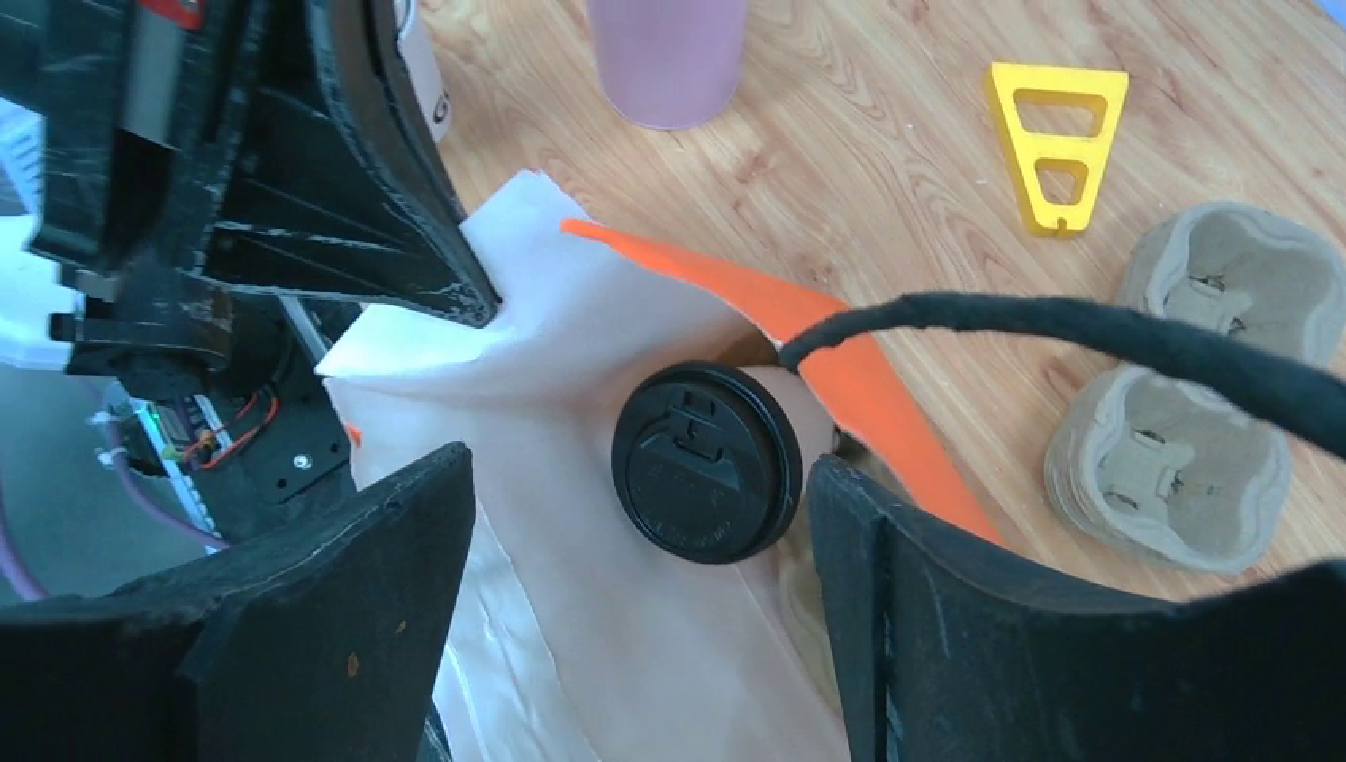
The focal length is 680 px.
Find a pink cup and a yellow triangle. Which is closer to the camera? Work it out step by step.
Pink cup: pixel (667, 56), depth ≈ 41.5 cm
Yellow triangle: pixel (1054, 135), depth ≈ 47.0 cm
Compare the depths: 41.5 < 47.0
Answer: pink cup
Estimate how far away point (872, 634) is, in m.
0.10
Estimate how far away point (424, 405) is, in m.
0.23
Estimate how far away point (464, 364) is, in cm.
22.1
